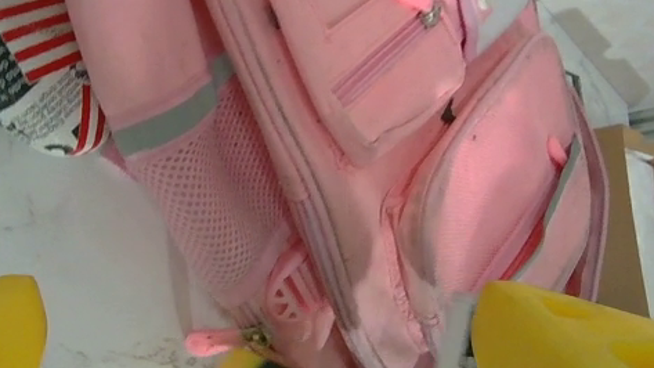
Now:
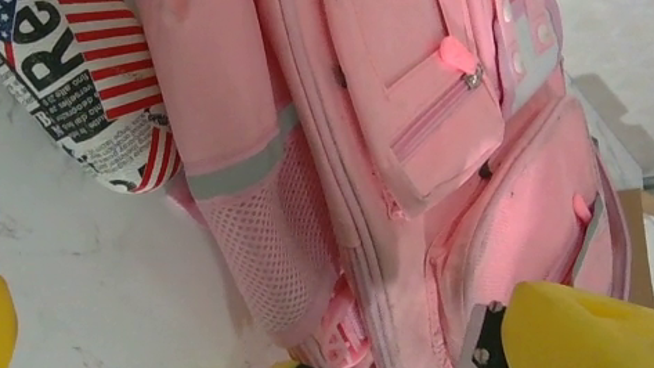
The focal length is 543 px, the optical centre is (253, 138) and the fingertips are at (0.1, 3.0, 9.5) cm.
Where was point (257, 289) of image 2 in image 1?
[194, 247]
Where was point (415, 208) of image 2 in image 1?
[363, 155]
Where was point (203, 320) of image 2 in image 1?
[154, 284]
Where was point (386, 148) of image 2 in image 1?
[327, 93]
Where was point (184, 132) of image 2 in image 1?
[102, 83]
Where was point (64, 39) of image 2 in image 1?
out of view
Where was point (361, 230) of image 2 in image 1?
[307, 181]
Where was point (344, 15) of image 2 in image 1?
out of view
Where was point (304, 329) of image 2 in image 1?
[250, 286]
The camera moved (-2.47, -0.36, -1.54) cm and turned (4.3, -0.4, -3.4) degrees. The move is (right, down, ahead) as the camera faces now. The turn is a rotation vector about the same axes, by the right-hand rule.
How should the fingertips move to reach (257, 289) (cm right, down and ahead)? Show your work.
Match in image 1: (194, 247)
Lens distortion: small
Without the rotation = (194, 247) rotated by (-4.3, 0.4, 3.4) degrees = (189, 286)
Parallax in x = 189 - 257 = -68 px
Pixels from centre = 189 - 253 = -64 px
Depth = (focal length × move right - pixels from centre × move ahead) / parallax = (543 × (-2.47) - (-64) × (-1.54)) / (-68) = (-1341.21 - 98.56) / (-68) = -1439.77 / (-68) = 21.2 cm
Right of the camera = (x - centre x) × depth / focal length = (257 - 253) × 21.2 / 543 = 0.2 cm
Down from the camera = (y - centre y) × depth / focal length = (289 - 138) × 21.2 / 543 = 5.9 cm
Offset = (right, down, depth) - fingertips = (0.2, 5.9, 21.2) - (0.1, 3.0, 9.5) = (0.1, 2.9, 11.7) cm
Between the fingers? no
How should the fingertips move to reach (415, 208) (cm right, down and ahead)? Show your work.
Match in image 1: (363, 155)
Lens distortion: small
Without the rotation = (363, 155) rotated by (-4.3, 0.4, 3.4) degrees = (365, 203)
Parallax in x = 365 - 415 = -50 px
Pixels from centre = 365 - 253 = 112 px
Depth = (focal length × move right - pixels from centre × move ahead) / parallax = (543 × (-2.47) - 112 × (-1.54)) / (-50) = (-1341.21 - (-172.48)) / (-50) = -1168.73 / (-50) = 23.4 cm
Right of the camera = (x - centre x) × depth / focal length = (415 - 253) × 23.4 / 543 = 7.0 cm
Down from the camera = (y - centre y) × depth / focal length = (208 - 138) × 23.4 / 543 = 3.0 cm
Offset = (right, down, depth) - fingertips = (7.0, 3.0, 23.4) - (0.1, 3.0, 9.5) = (6.9, 0.0, 13.9) cm
Between the fingers? no
